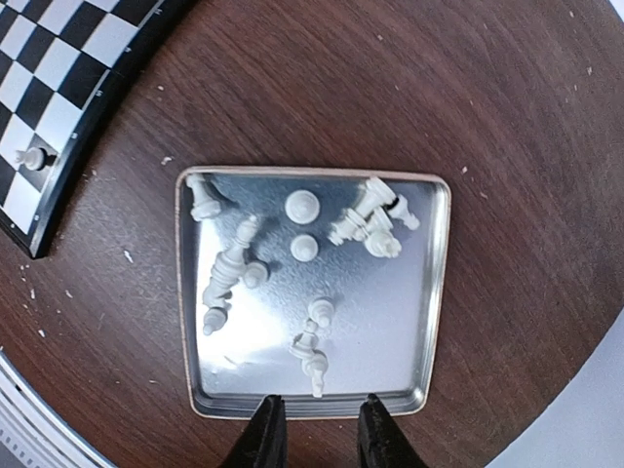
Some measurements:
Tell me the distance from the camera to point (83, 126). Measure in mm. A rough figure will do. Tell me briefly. The photo places point (83, 126) at a depth of 168 millimetres.
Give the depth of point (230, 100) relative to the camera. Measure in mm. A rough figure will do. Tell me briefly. By my estimate, point (230, 100) is 191 millimetres from the camera.
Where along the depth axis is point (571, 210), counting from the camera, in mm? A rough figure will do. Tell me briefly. The camera sees point (571, 210) at a depth of 220 millimetres.
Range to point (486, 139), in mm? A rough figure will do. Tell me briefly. The depth of point (486, 139) is 207 millimetres.
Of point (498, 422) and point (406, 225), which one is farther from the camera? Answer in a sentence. Given point (406, 225) and point (498, 422), the farther one from the lens is point (498, 422).
